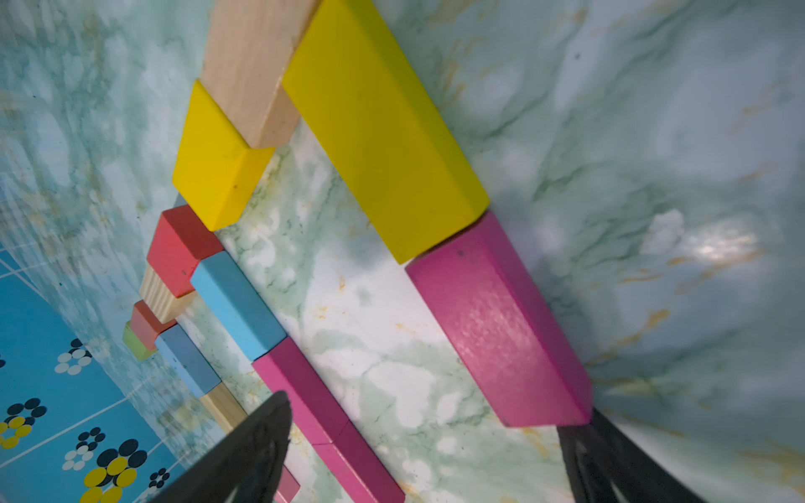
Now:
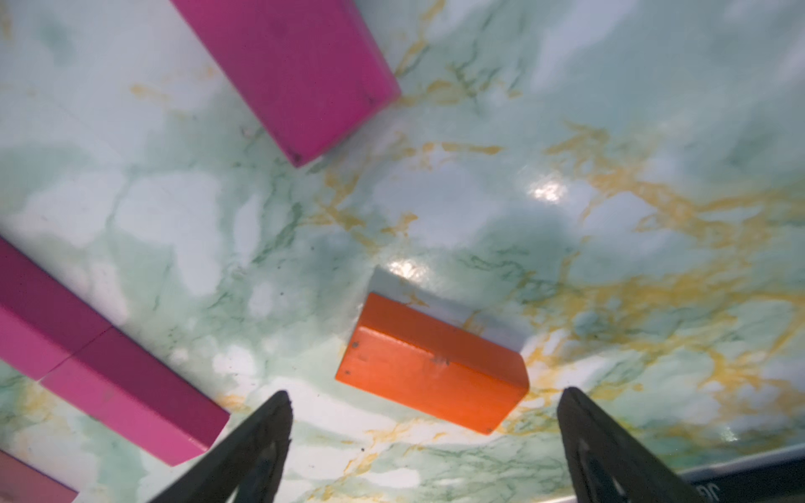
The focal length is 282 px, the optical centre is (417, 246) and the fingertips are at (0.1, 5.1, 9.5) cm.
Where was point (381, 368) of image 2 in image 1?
out of view
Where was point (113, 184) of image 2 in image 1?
[372, 359]
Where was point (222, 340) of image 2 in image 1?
[412, 454]
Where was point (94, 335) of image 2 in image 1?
[342, 426]
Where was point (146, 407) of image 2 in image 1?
[353, 469]
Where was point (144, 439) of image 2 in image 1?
[346, 484]
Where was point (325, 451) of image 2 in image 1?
out of view
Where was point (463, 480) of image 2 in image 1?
out of view
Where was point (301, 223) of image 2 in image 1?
[488, 417]
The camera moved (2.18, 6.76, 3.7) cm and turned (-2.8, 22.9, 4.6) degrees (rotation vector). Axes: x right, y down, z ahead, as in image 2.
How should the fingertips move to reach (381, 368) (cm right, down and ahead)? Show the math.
In image 1: out of view, so can't triangulate
Depth: about 9.4 cm
Right of the camera: about -1.2 cm
Down from the camera: about 3.8 cm
Offset = (right, down, depth) - fingertips = (-1.2, 3.8, 9.4) - (0.1, 5.1, 9.5) = (-1.3, -1.3, -0.1) cm
Between the fingers? maybe
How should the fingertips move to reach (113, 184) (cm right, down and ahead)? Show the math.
In image 1: (372, 359)
Lens distortion: small, but non-square pixels can throw off triangulation
Depth: about 8.6 cm
Right of the camera = (x - centre x) * depth / focal length = (113 - 417) * 8.6 / 282 = -9.3 cm
Down from the camera = (y - centre y) * depth / focal length = (184 - 246) * 8.6 / 282 = -1.9 cm
Offset = (right, down, depth) - fingertips = (-9.3, -1.9, 8.6) - (0.1, 5.1, 9.5) = (-9.4, -7.0, -0.9) cm
Between the fingers? no
